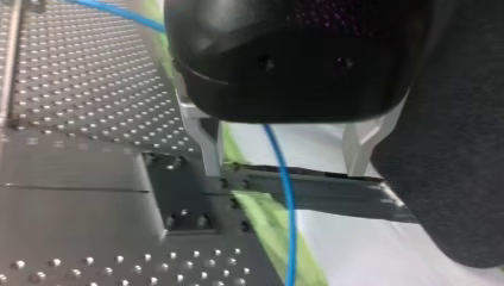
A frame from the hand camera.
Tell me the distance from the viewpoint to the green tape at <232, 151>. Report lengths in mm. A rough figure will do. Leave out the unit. 444
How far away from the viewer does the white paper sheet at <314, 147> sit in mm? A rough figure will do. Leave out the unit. 578
